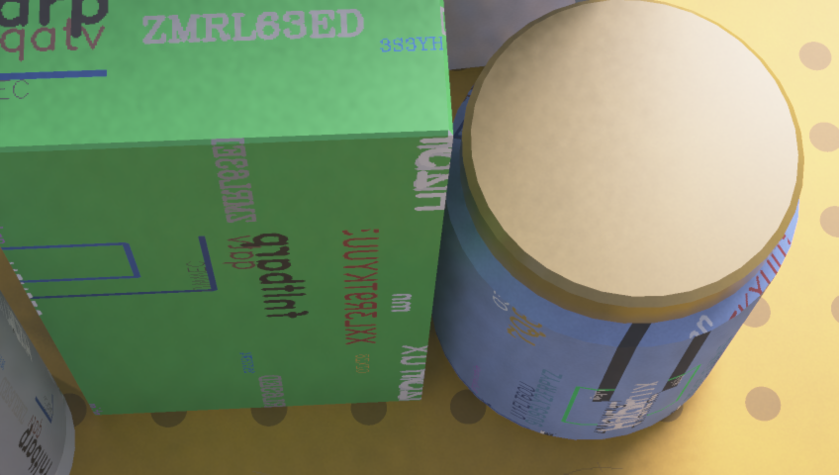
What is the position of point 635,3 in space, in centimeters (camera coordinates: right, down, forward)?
(5.3, -5.7, 39.0)

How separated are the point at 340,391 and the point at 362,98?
16.5 centimetres

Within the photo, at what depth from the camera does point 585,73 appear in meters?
0.382

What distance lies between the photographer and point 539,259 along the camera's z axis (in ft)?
1.193

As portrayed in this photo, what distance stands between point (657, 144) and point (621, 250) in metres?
0.029

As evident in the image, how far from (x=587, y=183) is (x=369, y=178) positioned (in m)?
0.073

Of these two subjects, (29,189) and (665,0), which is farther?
(665,0)

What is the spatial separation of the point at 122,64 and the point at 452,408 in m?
0.192

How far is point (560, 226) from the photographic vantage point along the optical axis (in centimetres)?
36.7

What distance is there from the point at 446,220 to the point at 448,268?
2.1 cm

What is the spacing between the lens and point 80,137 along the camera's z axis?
29.7 cm

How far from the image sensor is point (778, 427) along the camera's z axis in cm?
46.5

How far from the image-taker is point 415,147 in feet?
1.000

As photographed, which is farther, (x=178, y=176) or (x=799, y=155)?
(x=799, y=155)

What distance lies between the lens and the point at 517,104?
1.242 ft

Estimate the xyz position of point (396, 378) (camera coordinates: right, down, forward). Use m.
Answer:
(-0.006, 0.039, 0.442)

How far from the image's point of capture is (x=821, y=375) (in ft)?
1.546

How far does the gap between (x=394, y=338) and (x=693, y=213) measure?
3.43 inches

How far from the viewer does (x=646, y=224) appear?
1.207ft

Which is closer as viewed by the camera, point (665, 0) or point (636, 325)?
point (636, 325)

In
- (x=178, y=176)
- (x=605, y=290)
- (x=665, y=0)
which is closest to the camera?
(x=178, y=176)

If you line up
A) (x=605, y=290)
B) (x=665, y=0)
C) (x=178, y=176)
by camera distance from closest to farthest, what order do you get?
(x=178, y=176) → (x=605, y=290) → (x=665, y=0)

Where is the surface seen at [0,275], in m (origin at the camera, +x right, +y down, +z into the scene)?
(-0.125, 0.011, 0.475)
